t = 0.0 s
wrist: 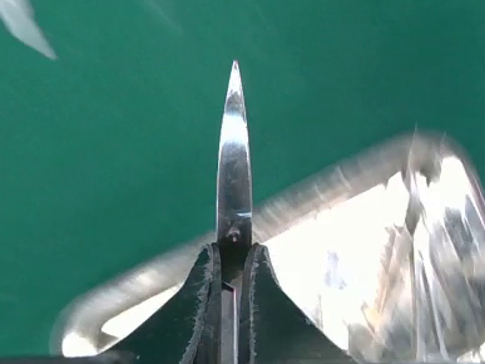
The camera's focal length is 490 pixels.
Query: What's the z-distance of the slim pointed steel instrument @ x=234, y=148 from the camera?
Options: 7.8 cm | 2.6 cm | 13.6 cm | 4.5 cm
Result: 13.6 cm
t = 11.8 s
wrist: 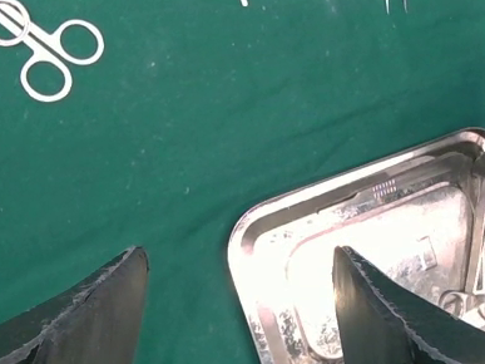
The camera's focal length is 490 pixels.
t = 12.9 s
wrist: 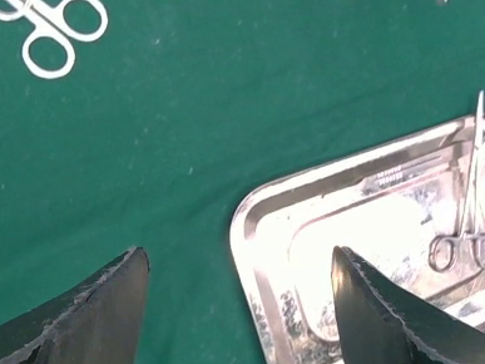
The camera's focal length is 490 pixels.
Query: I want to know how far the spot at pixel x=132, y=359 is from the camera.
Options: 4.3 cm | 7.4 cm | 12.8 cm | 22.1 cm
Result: 12.8 cm
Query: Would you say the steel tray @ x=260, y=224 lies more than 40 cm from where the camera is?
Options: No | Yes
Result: No
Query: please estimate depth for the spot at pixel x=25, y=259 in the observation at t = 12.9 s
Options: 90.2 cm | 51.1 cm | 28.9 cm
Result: 28.9 cm
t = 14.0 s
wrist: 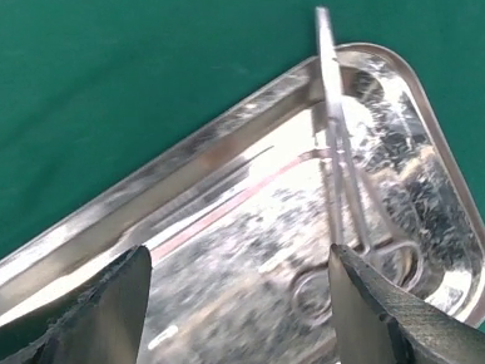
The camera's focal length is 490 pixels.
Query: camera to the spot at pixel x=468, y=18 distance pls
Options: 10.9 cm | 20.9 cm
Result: 20.9 cm
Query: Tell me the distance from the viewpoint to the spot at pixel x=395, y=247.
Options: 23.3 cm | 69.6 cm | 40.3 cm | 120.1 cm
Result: 23.3 cm
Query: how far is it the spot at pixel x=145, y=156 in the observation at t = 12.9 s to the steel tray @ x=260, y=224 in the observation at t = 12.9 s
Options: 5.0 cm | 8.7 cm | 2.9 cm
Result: 8.7 cm
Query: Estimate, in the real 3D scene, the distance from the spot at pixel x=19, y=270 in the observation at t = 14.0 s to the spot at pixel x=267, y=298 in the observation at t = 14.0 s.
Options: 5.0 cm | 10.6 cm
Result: 10.6 cm
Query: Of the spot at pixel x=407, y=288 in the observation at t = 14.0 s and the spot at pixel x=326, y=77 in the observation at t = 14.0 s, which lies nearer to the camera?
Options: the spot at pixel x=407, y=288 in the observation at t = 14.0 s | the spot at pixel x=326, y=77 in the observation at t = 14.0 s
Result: the spot at pixel x=326, y=77 in the observation at t = 14.0 s
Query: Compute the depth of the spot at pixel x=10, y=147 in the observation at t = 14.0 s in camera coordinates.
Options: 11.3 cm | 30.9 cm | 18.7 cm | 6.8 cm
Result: 18.7 cm
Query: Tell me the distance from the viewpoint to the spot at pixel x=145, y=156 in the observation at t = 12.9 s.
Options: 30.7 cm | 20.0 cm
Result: 30.7 cm
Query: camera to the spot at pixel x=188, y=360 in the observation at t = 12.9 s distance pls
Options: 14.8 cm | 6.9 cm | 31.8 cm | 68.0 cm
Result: 31.8 cm
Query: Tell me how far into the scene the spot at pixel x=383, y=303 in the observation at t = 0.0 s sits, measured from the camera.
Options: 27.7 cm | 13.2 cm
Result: 27.7 cm
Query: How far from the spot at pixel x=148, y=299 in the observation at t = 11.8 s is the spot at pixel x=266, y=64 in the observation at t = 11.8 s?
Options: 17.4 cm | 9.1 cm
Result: 17.4 cm
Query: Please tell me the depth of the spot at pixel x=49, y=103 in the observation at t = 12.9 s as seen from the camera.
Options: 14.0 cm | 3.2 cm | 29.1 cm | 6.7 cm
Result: 29.1 cm
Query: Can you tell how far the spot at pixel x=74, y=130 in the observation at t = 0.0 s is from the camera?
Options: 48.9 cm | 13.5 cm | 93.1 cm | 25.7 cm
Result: 25.7 cm
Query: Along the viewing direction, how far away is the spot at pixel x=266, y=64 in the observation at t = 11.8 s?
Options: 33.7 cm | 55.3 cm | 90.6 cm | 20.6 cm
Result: 33.7 cm
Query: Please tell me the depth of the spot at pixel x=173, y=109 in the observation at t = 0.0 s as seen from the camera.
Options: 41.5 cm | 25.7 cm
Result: 25.7 cm
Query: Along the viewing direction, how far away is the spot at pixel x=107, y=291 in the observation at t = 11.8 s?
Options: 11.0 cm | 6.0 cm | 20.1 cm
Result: 11.0 cm
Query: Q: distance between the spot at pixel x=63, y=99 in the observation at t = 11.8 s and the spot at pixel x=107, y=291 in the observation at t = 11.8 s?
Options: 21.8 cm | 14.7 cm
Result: 21.8 cm
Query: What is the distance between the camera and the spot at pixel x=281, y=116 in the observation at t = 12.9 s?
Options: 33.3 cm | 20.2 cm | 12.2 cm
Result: 33.3 cm
